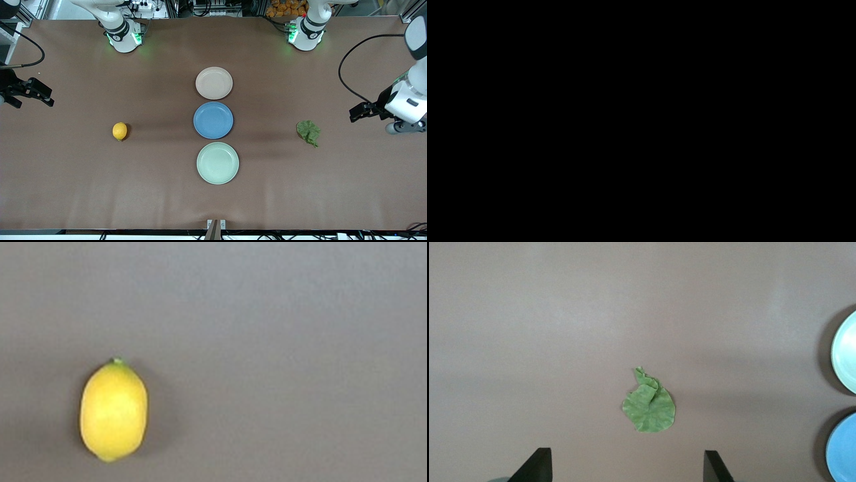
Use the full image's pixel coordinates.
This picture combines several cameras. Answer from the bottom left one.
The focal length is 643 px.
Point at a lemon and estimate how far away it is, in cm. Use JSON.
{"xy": [115, 411], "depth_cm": 56.0}
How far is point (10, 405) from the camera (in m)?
0.621
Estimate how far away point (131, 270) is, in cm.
62.2
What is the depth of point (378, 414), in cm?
61.9
